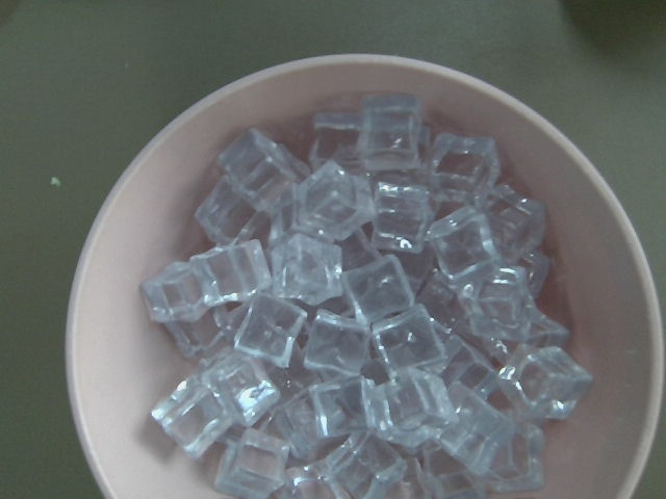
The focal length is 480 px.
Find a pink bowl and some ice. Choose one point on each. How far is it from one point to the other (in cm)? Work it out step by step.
Pink bowl: pixel (123, 363), depth ≈ 18.9 cm
Ice: pixel (232, 272), depth ≈ 19.5 cm
Gap across the image ≈ 5.5 cm
Depth gap = 19.5 - 18.9 = 0.6 cm
Straight-line distance = sqrt(gap across the image^2 + depth gap^2) = sqrt(5.5^2 + 0.6^2) = 5.5 cm
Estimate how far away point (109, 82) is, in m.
0.277
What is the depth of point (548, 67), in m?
0.254
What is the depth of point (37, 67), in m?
0.281
